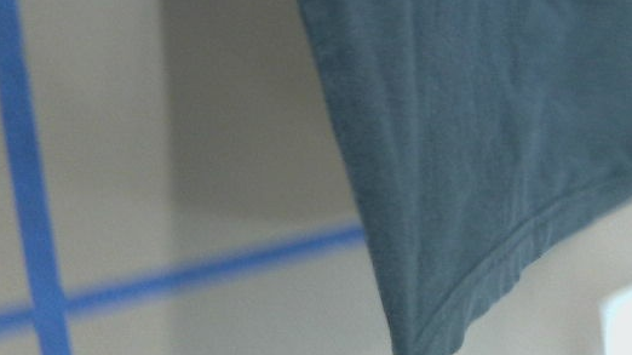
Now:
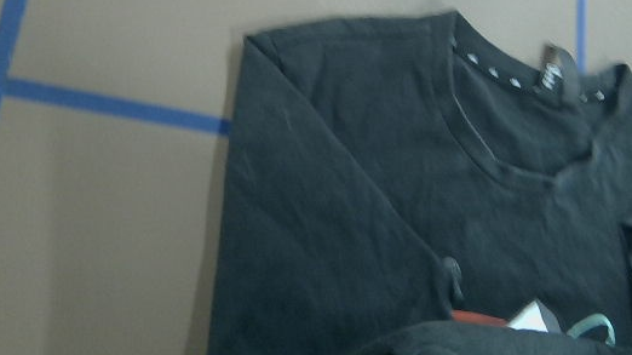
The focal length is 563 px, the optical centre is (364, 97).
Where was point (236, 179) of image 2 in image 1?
out of view
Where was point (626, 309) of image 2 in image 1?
out of view
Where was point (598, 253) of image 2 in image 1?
out of view
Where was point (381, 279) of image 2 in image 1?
out of view
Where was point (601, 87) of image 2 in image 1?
out of view
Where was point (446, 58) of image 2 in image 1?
out of view
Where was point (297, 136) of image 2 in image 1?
out of view
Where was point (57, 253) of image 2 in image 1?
out of view
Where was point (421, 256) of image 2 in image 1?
out of view
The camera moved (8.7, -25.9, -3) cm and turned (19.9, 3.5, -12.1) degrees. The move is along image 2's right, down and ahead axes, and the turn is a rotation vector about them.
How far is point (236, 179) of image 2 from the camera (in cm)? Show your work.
In image 1: out of view, so can't triangulate
Depth by eye ≈ 32.1 cm
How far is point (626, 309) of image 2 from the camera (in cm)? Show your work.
In image 1: out of view, so can't triangulate
Depth by eye ≈ 45.2 cm
